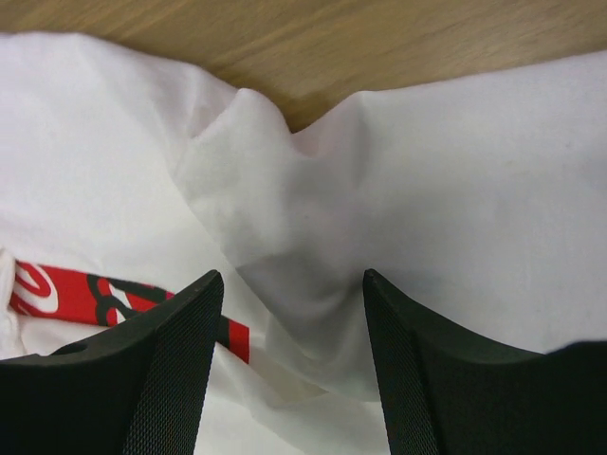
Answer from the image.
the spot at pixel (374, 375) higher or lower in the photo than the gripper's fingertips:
Lower.
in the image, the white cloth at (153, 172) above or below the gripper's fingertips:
Above.
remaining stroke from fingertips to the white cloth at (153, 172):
4.4 centimetres.
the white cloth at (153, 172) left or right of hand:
Left.
